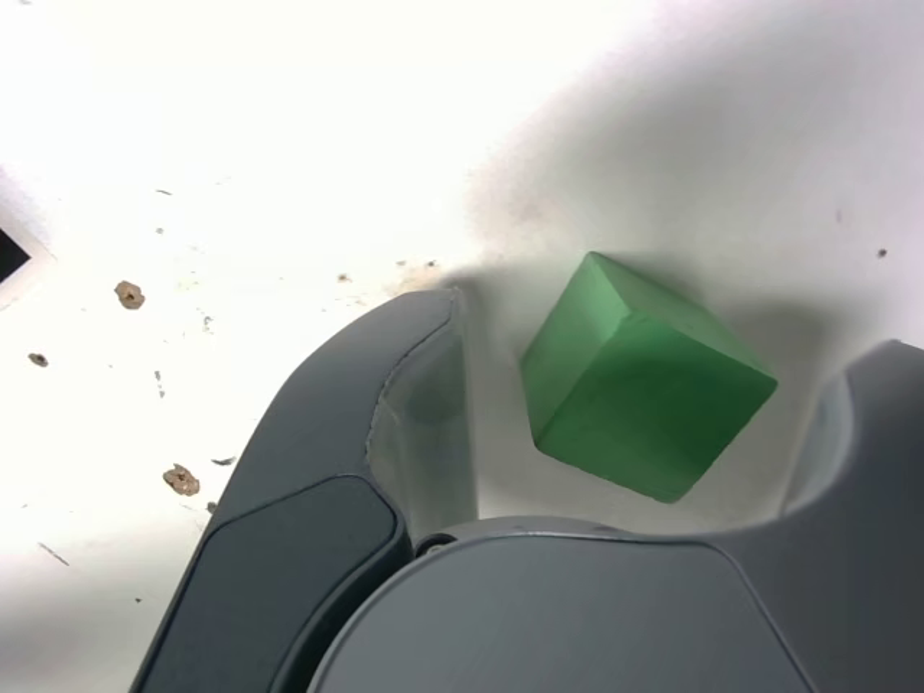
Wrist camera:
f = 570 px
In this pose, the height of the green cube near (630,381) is 1.6 inches.
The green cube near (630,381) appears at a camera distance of 4.7 inches.
